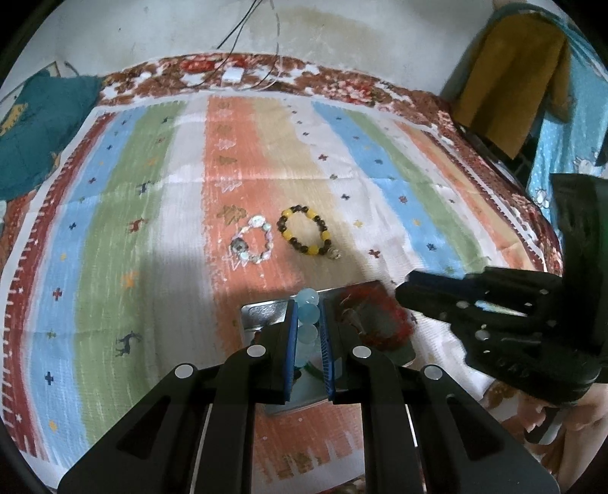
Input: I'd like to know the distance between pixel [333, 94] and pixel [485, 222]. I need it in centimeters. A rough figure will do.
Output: 69 centimeters.
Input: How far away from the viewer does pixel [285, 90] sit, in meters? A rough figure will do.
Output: 0.65 meters.
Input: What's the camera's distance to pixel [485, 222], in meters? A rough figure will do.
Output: 0.52 meters.
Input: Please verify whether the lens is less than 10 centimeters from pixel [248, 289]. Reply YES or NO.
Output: NO.
